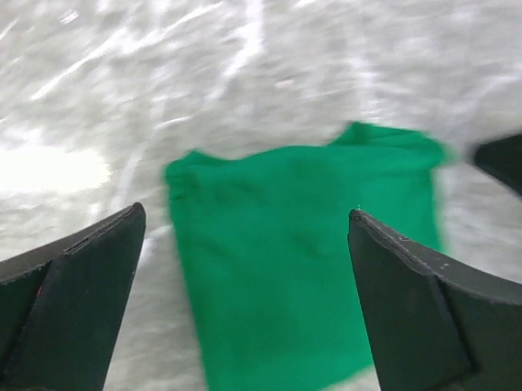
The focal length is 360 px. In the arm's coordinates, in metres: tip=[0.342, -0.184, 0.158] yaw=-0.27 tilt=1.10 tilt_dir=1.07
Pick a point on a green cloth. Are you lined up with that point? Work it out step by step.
Green cloth: pixel (259, 219)
Spot straight below the gripper: (178, 224)
Offset right in the image ≈ 0.066 m
Offset up in the image ≈ 0.006 m
Image right, in the arm's axes = (cos(yaw), sin(yaw)) = (cos(-0.27), sin(-0.27)) = (0.964, -0.267)
Image up, in the arm's axes = (-sin(yaw), cos(yaw)) = (0.267, 0.964)
Move = offset right × image right + offset up × image up = 0.066 × (0.964, -0.267) + 0.006 × (0.267, 0.964) = (0.065, -0.012) m
Goal = tip + move = (0.342, -0.184) + (0.065, -0.012) = (0.407, -0.196) m
Length of the move = √(0.065² + (-0.012)²) = 0.066 m
Lined up (within 0.02 m)? 0.066 ≥ 0.02, so no
